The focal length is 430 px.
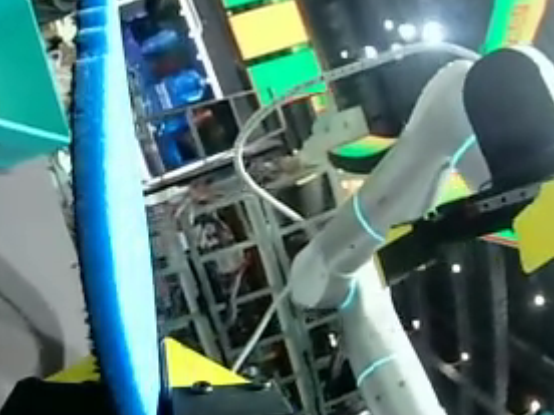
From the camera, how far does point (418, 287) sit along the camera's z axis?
6571 millimetres

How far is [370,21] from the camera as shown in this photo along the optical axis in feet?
18.606

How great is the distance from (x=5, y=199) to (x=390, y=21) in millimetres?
5750

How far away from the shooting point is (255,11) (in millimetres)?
6310

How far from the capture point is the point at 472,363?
224.90 inches

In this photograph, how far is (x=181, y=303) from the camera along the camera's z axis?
8.403 feet

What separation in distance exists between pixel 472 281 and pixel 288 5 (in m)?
5.066

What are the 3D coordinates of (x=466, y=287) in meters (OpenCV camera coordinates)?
(2.764, 1.128, 5.584)

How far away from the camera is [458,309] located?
5.810 m

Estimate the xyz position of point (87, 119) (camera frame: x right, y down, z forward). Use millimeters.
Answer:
(-27, -13, 56)

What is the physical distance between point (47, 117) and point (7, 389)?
0.476m

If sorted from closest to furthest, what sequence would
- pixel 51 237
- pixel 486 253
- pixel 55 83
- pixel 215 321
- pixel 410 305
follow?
pixel 55 83 < pixel 51 237 < pixel 215 321 < pixel 486 253 < pixel 410 305

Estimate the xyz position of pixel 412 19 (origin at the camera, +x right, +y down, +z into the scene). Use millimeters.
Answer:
(1898, -2370, 4998)

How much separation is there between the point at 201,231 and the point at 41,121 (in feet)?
6.186

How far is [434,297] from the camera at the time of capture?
6.252 metres

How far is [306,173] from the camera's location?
2495 millimetres

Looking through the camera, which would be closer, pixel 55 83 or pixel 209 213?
pixel 55 83

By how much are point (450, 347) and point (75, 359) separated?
6.567 m

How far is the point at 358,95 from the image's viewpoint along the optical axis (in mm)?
6615

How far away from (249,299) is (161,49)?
4287mm

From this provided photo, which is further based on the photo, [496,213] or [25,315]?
[25,315]

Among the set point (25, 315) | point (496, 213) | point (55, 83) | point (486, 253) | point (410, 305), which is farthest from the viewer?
point (410, 305)

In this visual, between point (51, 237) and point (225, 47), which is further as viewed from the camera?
point (225, 47)
